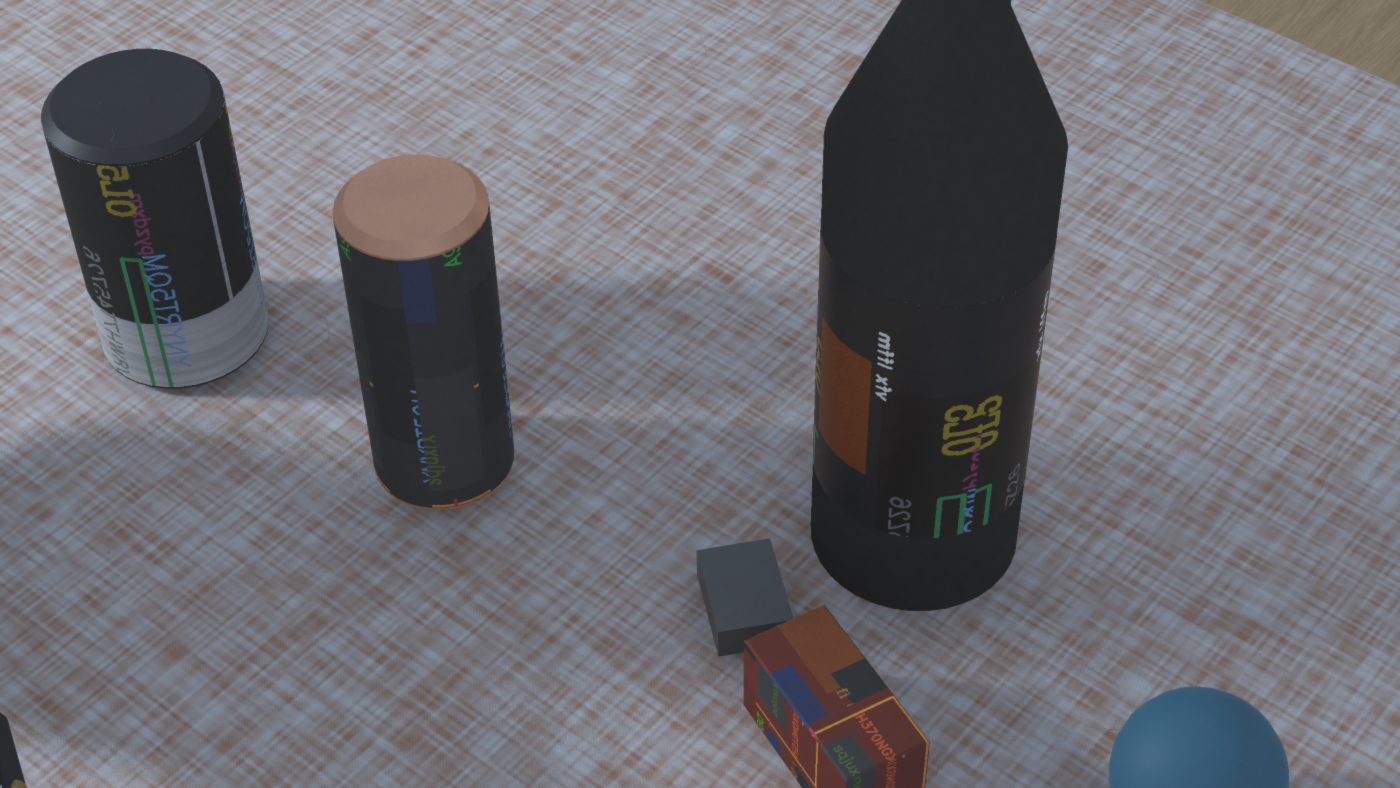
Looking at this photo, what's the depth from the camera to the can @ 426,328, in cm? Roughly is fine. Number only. 80
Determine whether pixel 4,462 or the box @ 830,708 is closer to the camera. box @ 830,708
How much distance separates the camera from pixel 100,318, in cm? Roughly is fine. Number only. 90
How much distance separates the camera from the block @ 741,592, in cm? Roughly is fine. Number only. 82
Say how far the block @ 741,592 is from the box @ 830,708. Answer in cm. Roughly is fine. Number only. 8
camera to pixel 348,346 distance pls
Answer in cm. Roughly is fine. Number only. 93
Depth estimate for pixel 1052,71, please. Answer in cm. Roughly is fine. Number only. 105
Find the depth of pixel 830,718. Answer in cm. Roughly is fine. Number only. 76
